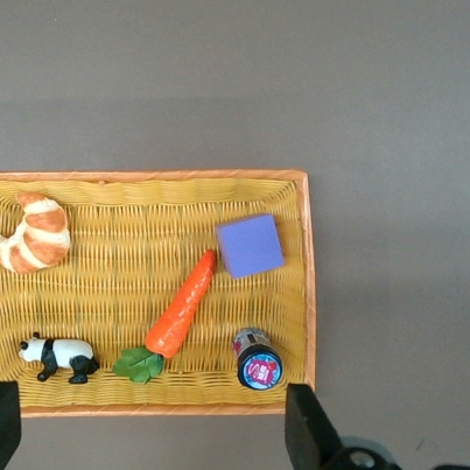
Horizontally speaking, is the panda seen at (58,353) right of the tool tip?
No.

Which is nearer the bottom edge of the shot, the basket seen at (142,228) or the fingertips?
The fingertips.

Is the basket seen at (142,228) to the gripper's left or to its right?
Left.

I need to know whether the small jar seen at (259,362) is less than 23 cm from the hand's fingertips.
No.

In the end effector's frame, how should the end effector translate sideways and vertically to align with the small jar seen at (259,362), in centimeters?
9.5 cm to the right; 10.0 cm down.

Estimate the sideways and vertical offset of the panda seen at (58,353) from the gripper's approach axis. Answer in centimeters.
13.8 cm to the left; 10.9 cm down.

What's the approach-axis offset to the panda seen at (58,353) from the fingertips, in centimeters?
Approximately 37.1 cm.

